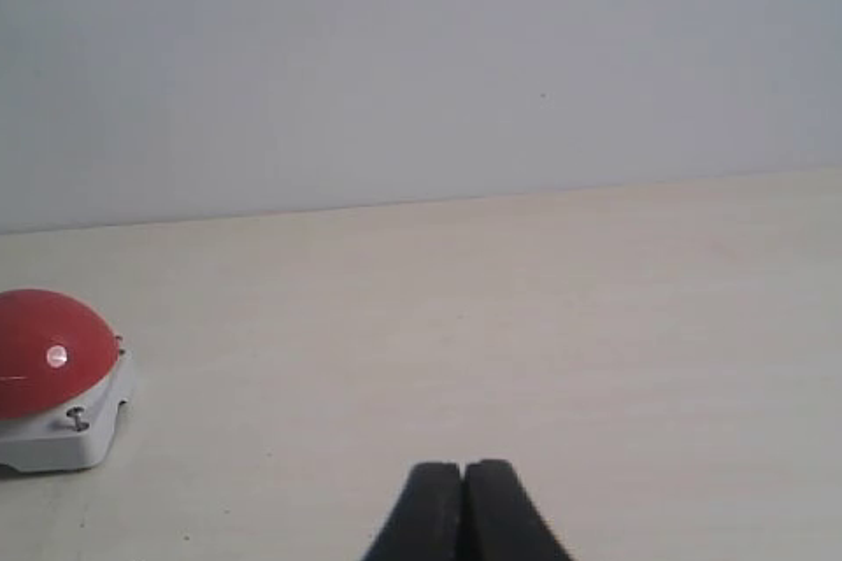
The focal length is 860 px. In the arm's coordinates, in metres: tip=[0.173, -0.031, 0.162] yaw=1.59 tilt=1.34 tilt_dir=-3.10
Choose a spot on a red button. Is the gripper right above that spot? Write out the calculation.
Red button: pixel (21, 356)
Going straight down, the gripper lands: below the picture
Error right in the picture: about -0.214 m
Error up in the picture: about 0.249 m
Picture right, in the arm's axes = (cos(yaw), sin(yaw)) = (cos(1.59), sin(1.59)) = (-0.019, 1.000)
Picture up, in the arm's axes = (-sin(yaw), cos(yaw)) = (-1.000, -0.019)
Move = error right * picture right + error up * picture up = -0.214 * (-0.019, 1.000) + 0.249 * (-1.000, -0.019) = (-0.245, -0.219) m
Goal = tip + move = (0.173, -0.031) + (-0.245, -0.219) = (-0.072, -0.250) m
Length of the move = sqrt((-0.245)^2 + (-0.219)^2) = 0.329 m
Lined up (within 0.02 m)? 0.329 >= 0.02, so no
